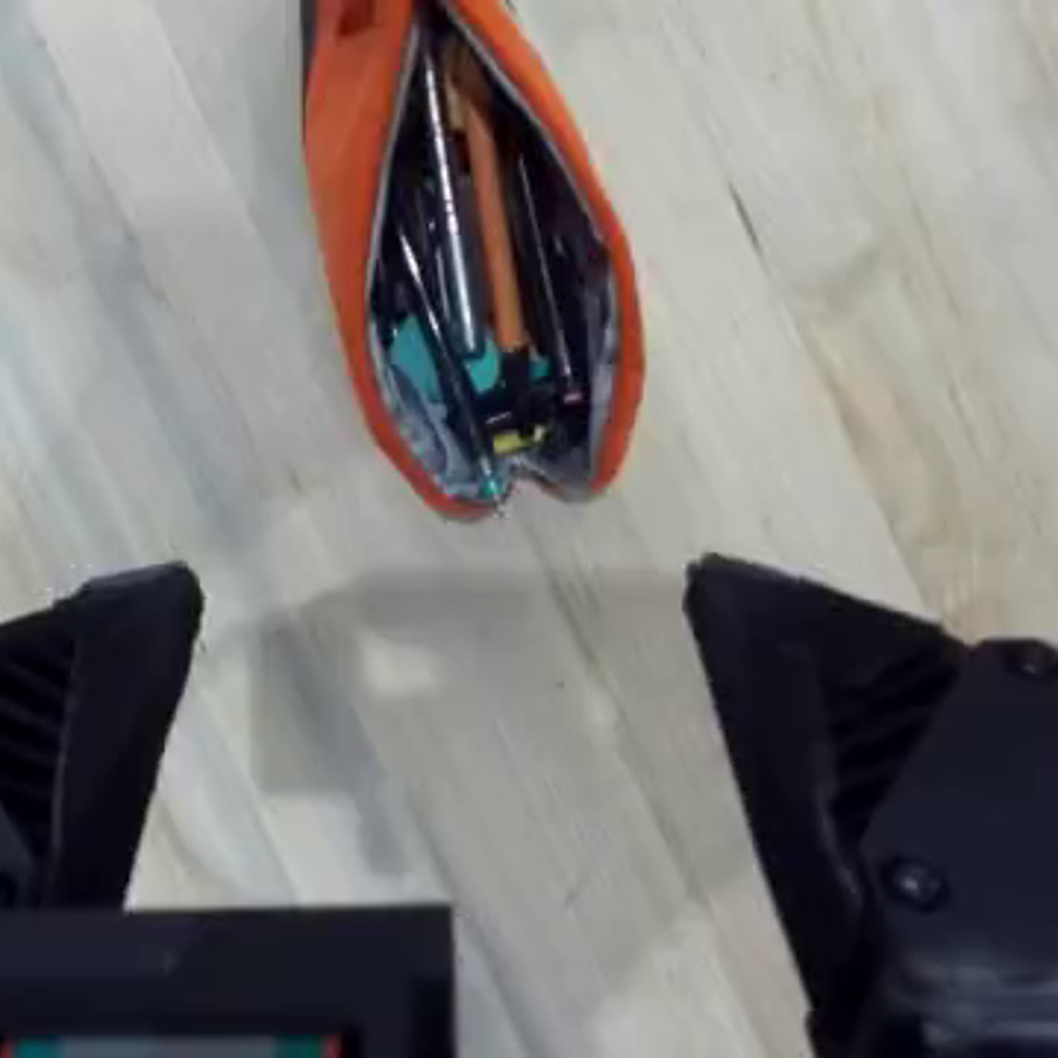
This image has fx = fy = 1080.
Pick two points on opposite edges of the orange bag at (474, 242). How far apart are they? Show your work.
Real size ≈ 9.2 cm
Opposite edges: (328, 269), (614, 218)
Apparent size = √((614 - 328)² + (269 - 218)²) = 291 px
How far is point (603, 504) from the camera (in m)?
0.44
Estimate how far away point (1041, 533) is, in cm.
44.0
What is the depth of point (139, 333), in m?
0.43
